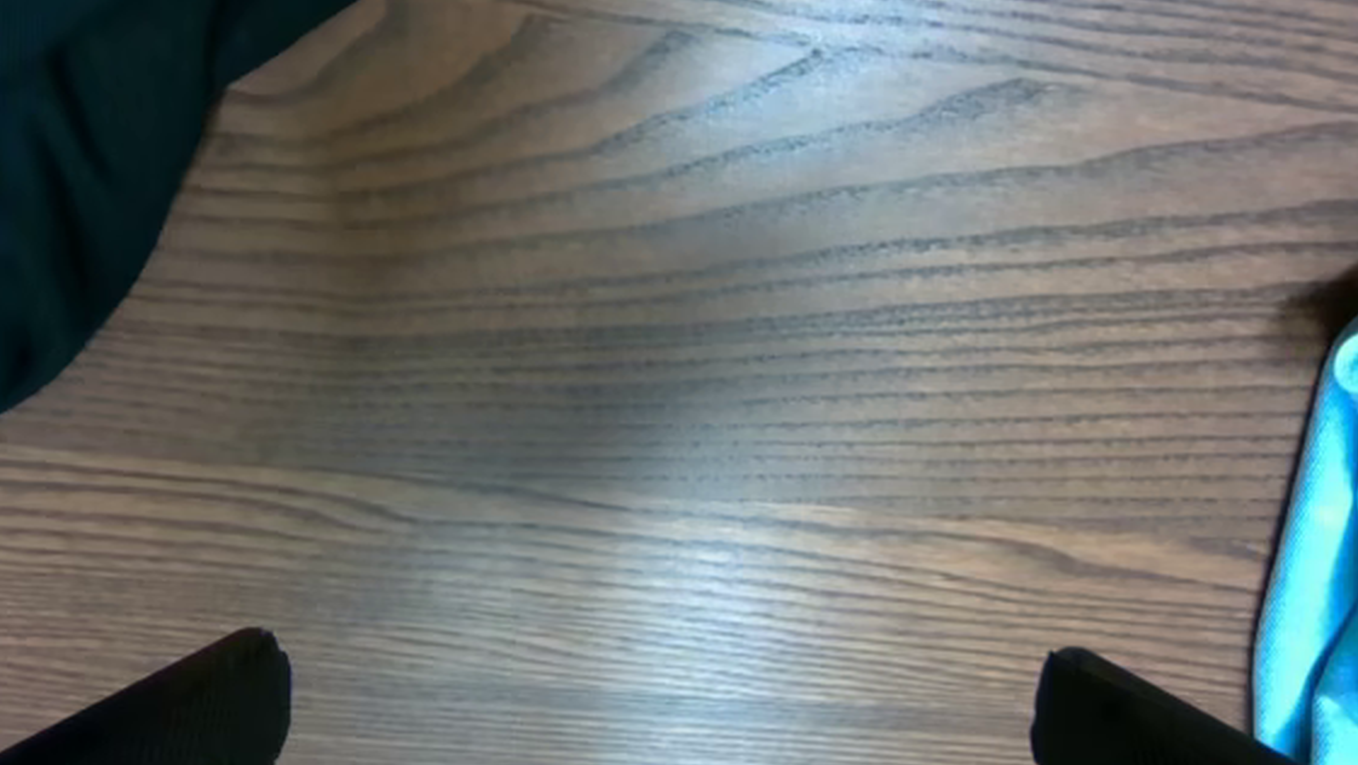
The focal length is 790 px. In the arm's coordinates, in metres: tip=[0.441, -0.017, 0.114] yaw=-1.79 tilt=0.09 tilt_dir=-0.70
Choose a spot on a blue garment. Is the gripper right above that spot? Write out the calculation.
Blue garment: at (1347, 676)
Where the gripper would land: (646, 356)
Error right in the image ~ 0.219 m
Error up in the image ~ -0.102 m
Image right, in the arm's axes = (cos(yaw), sin(yaw)) = (cos(-1.79), sin(-1.79)) = (-0.217, -0.976)
Image up, in the arm's axes = (-sin(yaw), cos(yaw)) = (0.976, -0.217)
Move = error right * image right + error up * image up = 0.219 * (-0.217, -0.976) + (-0.102) * (0.976, -0.217) = (-0.147, -0.192) m
New position = tip + move = (0.441, -0.017) + (-0.147, -0.192) = (0.294, -0.209) m
Distance to move = sqrt((-0.147)**2 + (-0.192)**2) = 0.242 m
Lined up (within 0.02 m)? 0.242 >= 0.02, so no
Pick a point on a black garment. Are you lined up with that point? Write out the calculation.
Black garment: at (66, 56)
Where the gripper would land: (646, 356)
Error right in the image ~ -0.117 m
Error up in the image ~ 0.071 m
Image right, in the arm's axes = (cos(yaw), sin(yaw)) = (cos(-1.79), sin(-1.79)) = (-0.217, -0.976)
Image up, in the arm's axes = (-sin(yaw), cos(yaw)) = (0.976, -0.217)
Move = error right * image right + error up * image up = -0.117 * (-0.217, -0.976) + 0.071 * (0.976, -0.217) = (0.095, 0.099) m
New position = tip + move = (0.441, -0.017) + (0.095, 0.099) = (0.536, 0.082) m
Distance to move = sqrt(0.095**2 + 0.099**2) = 0.137 m
Lined up (within 0.02 m)? 0.137 >= 0.02, so no
